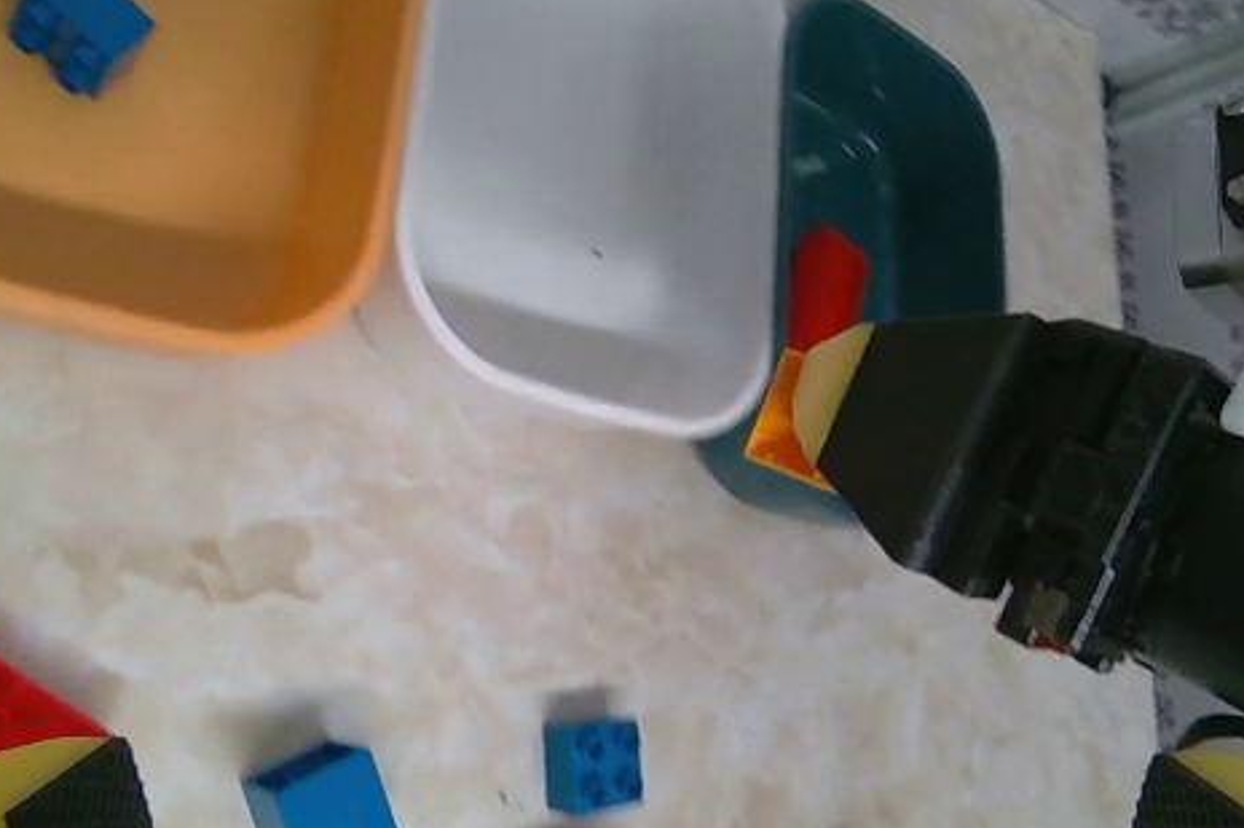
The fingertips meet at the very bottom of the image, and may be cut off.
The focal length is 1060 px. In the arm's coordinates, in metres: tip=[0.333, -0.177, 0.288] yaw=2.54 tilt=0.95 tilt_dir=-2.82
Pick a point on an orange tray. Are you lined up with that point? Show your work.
Orange tray: pixel (274, 164)
Going straight down, the gripper lands at: (36, 719)
Error right in the picture ~ 0.052 m
Error up in the picture ~ 0.184 m
Picture right, in the arm's axes = (cos(yaw), sin(yaw)) = (cos(2.54), sin(2.54)) = (-0.824, 0.566)
Picture up, in the arm's axes = (-sin(yaw), cos(yaw)) = (-0.566, -0.824)
Move = error right * picture right + error up * picture up = 0.052 * (-0.824, 0.566) + 0.184 * (-0.566, -0.824) = (-0.147, -0.122) m
New position = tip + move = (0.333, -0.177) + (-0.147, -0.122) = (0.186, -0.299) m
Distance to move = sqrt((-0.147)**2 + (-0.122)**2) = 0.191 m
Lined up (within 0.02 m)? 0.191 >= 0.02, so no
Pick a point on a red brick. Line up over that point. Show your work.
Red brick: pixel (829, 277)
Going straight down, the gripper lands at: (36, 719)
Error right in the picture ~ 0.311 m
Error up in the picture ~ 0.200 m
Picture right, in the arm's axes = (cos(yaw), sin(yaw)) = (cos(2.54), sin(2.54)) = (-0.824, 0.566)
Picture up, in the arm's axes = (-sin(yaw), cos(yaw)) = (-0.566, -0.824)
Move = error right * picture right + error up * picture up = 0.311 * (-0.824, 0.566) + 0.200 * (-0.566, -0.824) = (-0.369, 0.011) m
New position = tip + move = (0.333, -0.177) + (-0.369, 0.011) = (-0.036, -0.166) m
Distance to move = sqrt((-0.369)**2 + 0.011**2) = 0.369 m
Lined up before moving (within 0.02 m)? 0.369 >= 0.02, so no
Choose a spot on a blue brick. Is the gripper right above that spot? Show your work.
Blue brick: pixel (79, 20)
Going straight down, the gripper lands at: (36, 719)
Error right in the picture ~ -0.019 m (measured in the arm's xy plane; from this camera angle, the point appears right of the landing spot)
Error up in the picture ~ 0.196 m
Picture right, in the arm's axes = (cos(yaw), sin(yaw)) = (cos(2.54), sin(2.54)) = (-0.824, 0.566)
Picture up, in the arm's axes = (-sin(yaw), cos(yaw)) = (-0.566, -0.824)
Move = error right * picture right + error up * picture up = -0.019 * (-0.824, 0.566) + 0.196 * (-0.566, -0.824) = (-0.095, -0.172) m
New position = tip + move = (0.333, -0.177) + (-0.095, -0.172) = (0.238, -0.349) m
Distance to move = sqrt((-0.095)**2 + (-0.172)**2) = 0.196 m
Lined up (within 0.02 m)? 0.196 >= 0.02, so no
